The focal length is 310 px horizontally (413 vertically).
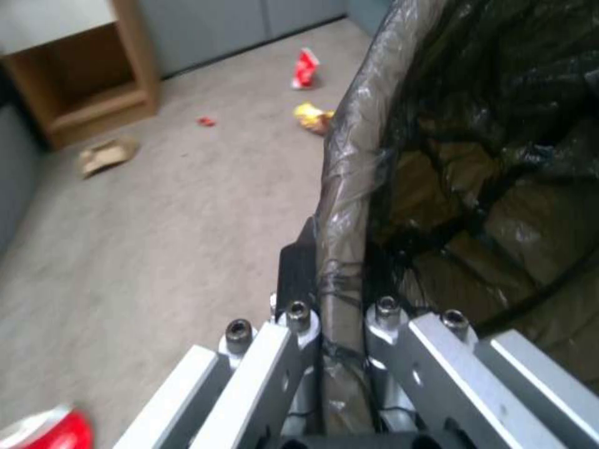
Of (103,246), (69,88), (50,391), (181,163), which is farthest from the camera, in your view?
(69,88)

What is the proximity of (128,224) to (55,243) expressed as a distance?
0.204m

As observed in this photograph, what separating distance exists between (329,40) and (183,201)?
86.0cm

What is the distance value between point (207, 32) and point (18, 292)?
1.029 m

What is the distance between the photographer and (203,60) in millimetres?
1398

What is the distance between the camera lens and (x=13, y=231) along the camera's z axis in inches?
33.30

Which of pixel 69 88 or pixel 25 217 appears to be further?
pixel 69 88

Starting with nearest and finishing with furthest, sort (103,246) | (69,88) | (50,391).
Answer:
(50,391) → (103,246) → (69,88)

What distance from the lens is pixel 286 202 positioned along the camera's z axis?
0.704 metres

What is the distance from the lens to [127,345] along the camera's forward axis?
0.543 metres

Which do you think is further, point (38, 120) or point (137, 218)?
point (38, 120)

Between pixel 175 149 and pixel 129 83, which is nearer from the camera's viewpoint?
pixel 175 149

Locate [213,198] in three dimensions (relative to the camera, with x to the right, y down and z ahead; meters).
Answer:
(-0.210, -0.057, 0.757)

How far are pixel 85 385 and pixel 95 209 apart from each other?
46.9cm

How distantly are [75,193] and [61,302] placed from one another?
36.0cm

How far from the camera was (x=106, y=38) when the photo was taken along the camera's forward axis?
1.189 meters

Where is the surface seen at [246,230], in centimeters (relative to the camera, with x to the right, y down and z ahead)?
(-11.3, 0.2, 66.9)

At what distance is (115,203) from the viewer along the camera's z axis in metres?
0.858

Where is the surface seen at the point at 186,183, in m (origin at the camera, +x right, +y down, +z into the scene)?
(-0.308, -0.095, 0.844)

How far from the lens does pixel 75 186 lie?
94.4 centimetres

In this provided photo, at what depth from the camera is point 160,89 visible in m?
1.290

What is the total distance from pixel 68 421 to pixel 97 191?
60.2 centimetres

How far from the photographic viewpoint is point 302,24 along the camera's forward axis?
56.29 inches
